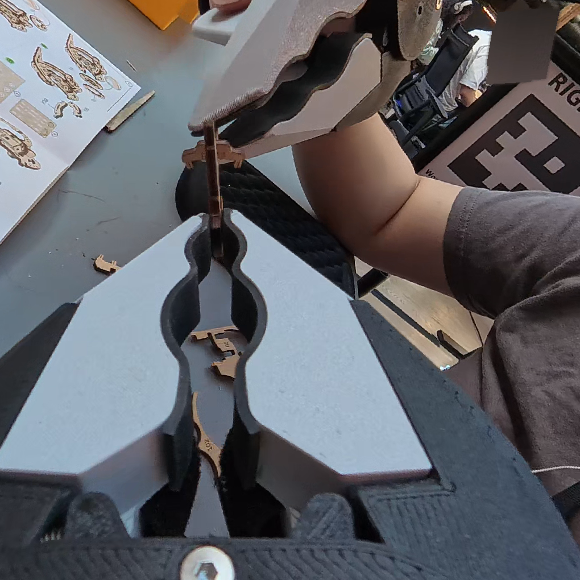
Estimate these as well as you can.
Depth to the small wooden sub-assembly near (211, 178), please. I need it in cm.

13.6 cm.

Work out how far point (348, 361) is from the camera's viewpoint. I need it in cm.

8.5 cm.

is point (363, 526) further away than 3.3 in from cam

No.

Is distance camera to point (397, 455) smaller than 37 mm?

No.

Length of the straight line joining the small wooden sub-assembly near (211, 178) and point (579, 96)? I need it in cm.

75.1 cm.

